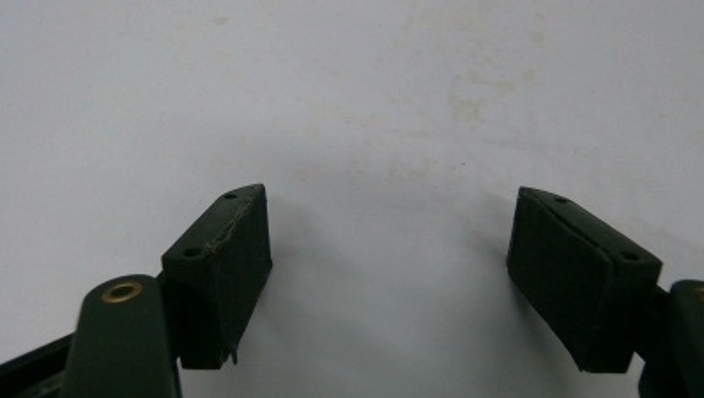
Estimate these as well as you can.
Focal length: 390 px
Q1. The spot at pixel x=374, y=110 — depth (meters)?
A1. 0.134 meters

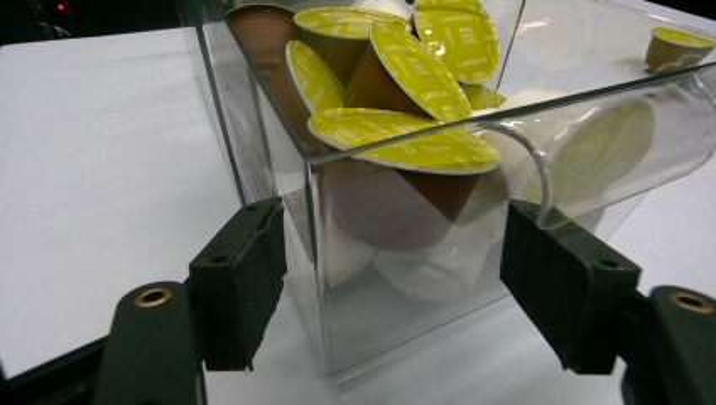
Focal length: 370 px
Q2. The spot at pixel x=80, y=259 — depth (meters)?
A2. 0.204 meters

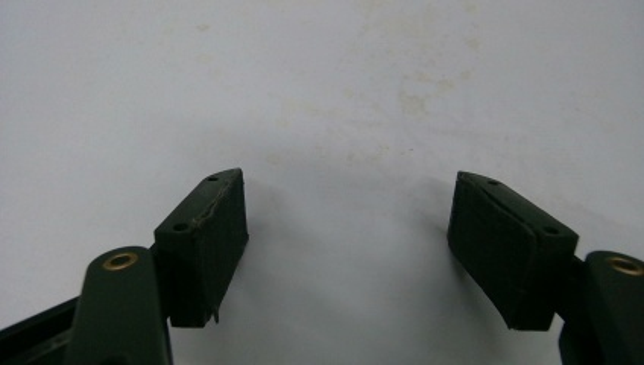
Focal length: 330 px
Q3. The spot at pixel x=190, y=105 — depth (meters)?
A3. 0.133 meters

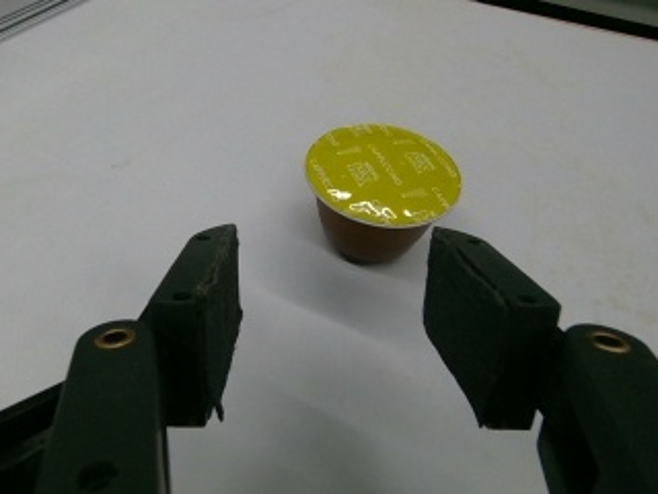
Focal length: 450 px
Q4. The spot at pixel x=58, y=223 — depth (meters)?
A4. 0.171 meters

